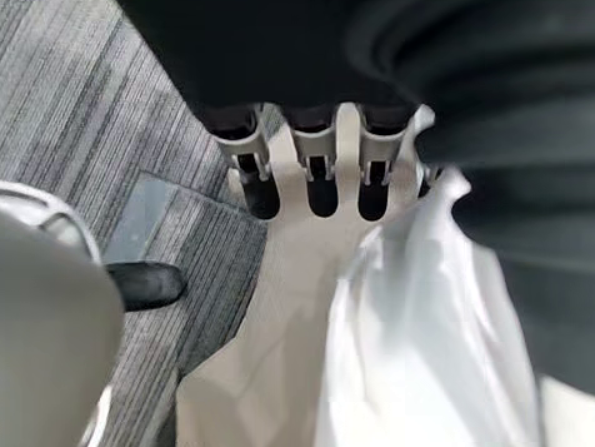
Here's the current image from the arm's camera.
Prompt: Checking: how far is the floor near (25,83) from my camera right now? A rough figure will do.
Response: About 53cm.

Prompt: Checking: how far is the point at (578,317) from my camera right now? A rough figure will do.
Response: About 6cm.

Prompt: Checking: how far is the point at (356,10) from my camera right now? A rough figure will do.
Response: About 6cm.

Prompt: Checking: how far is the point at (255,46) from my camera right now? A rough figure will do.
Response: About 8cm.

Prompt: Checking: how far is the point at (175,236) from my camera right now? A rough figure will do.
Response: About 56cm.

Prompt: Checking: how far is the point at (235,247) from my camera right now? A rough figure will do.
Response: About 58cm.

